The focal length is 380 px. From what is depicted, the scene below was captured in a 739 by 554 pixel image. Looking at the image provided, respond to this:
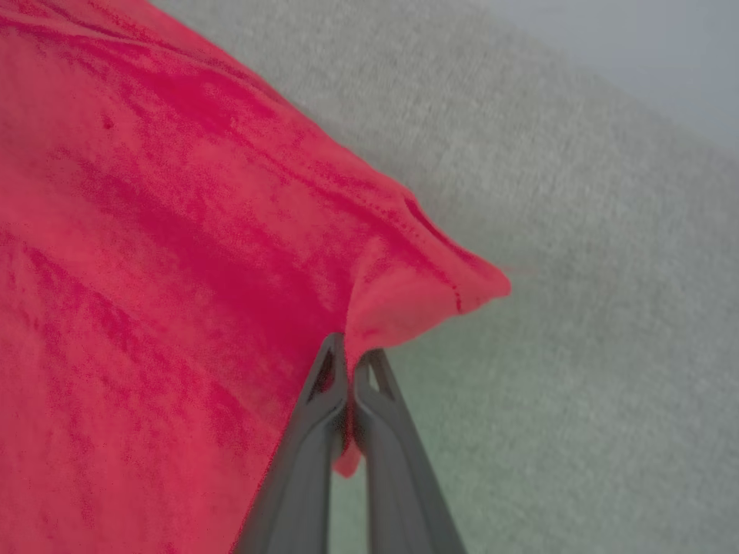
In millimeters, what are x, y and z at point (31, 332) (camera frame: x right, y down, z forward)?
(-135, 22, 139)

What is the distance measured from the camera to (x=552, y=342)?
0.546ft

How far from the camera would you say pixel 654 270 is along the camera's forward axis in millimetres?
178

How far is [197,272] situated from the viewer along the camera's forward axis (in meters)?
0.146

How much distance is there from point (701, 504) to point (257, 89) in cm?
26.9

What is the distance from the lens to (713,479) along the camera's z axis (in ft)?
0.581

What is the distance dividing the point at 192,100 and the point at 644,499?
259 mm

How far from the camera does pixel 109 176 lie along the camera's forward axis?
5.80 inches

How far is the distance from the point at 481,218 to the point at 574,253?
0.045 m

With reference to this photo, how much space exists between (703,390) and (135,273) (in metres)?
0.251

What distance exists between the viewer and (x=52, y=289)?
0.140m

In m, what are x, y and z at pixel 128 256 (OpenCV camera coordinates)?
(-0.095, -0.008, 0.142)

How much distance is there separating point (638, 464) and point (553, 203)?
0.120m

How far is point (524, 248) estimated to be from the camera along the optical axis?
0.169 meters

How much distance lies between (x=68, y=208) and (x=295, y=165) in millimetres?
92

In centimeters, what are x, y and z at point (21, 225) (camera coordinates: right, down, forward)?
(-13.6, -2.0, 13.6)

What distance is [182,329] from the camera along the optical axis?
0.142 m

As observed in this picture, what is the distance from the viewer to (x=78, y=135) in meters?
0.147
